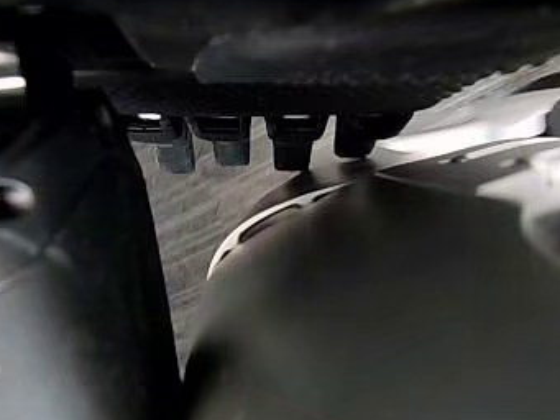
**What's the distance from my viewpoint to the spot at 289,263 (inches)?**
3.2 inches

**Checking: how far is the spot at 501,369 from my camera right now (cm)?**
5.0 centimetres

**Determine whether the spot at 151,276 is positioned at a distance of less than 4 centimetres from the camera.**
no

